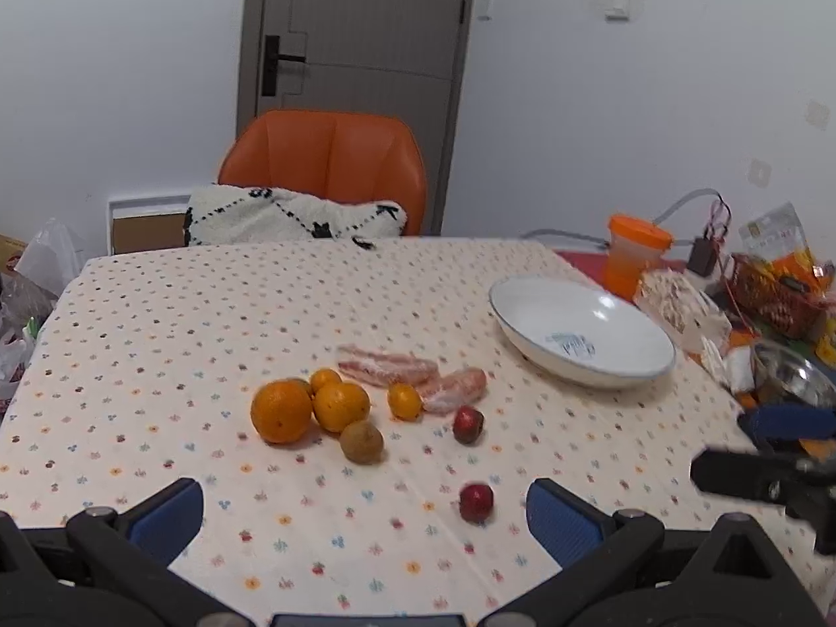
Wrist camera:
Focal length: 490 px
[request] Does the plate at (586, 334) appear somewhere other than right of the photo's centre?
[reply] no
[request] With the camera held level facing south, which way from centre lies the plate at (586, 334), west or east?
[reply] west
[request] Swinging the camera left or right: which one points it more at the big orange at (282, 406)?
[reply] left
